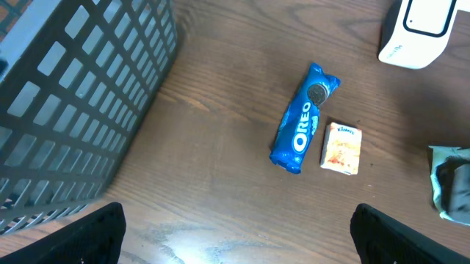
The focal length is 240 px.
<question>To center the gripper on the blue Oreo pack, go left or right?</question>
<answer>right</answer>
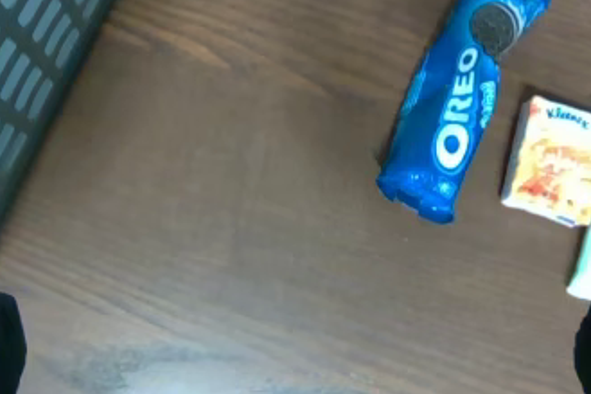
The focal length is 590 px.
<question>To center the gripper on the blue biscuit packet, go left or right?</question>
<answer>right</answer>
